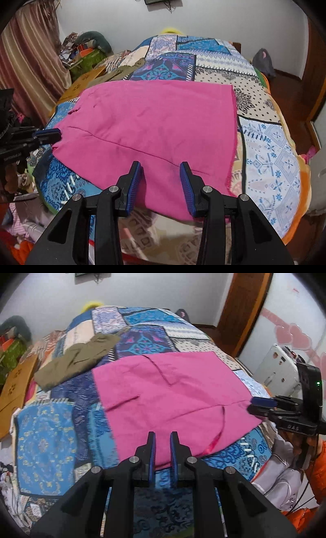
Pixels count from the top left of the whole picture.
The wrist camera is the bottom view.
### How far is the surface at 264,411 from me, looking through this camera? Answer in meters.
0.158 m

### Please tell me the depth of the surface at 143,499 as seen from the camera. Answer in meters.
0.099 m

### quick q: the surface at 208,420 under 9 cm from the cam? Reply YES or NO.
NO

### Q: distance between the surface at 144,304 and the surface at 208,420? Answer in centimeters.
175.9 cm

